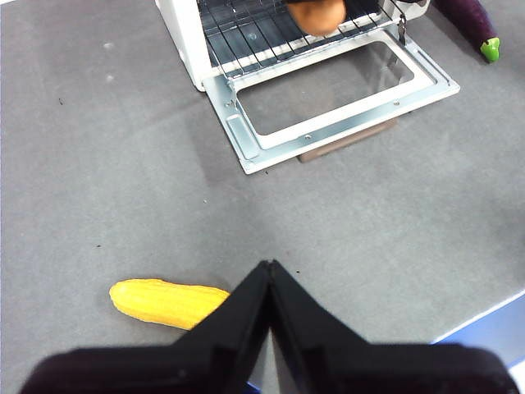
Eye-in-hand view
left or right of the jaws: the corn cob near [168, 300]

left

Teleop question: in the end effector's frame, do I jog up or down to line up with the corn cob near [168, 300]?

down

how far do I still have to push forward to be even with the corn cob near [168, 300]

approx. 0.203 metres

